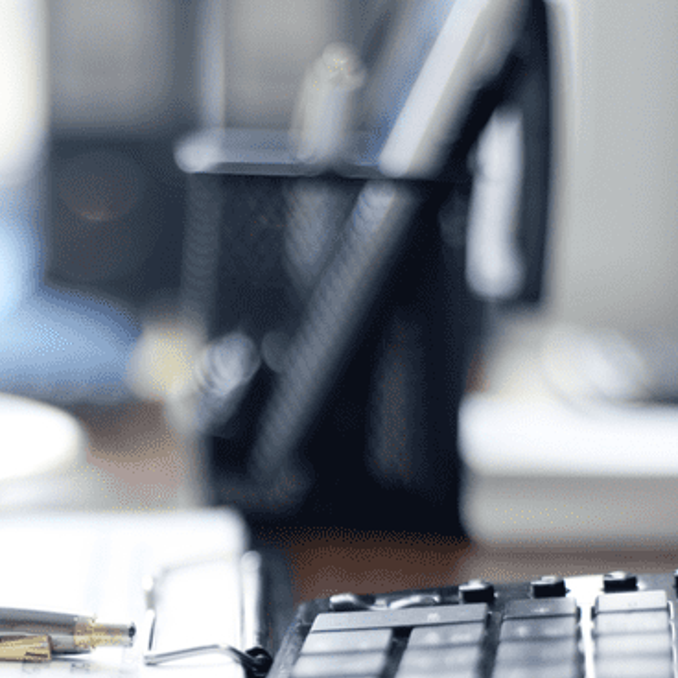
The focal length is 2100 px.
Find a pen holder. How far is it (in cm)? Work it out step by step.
Position in the image: (327, 339)
Edge pixels: (282, 148), (374, 527)
Apparent size = √((374 − 282)² + (527 − 148)²) = 390 px
True size ≈ 10.9 cm
Depth = focal length × true size ÷ apparent size = 2100 × 10.9 ÷ 390 = 58.7 cm
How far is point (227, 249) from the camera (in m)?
0.605
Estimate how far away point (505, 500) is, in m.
0.573
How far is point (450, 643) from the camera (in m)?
0.417
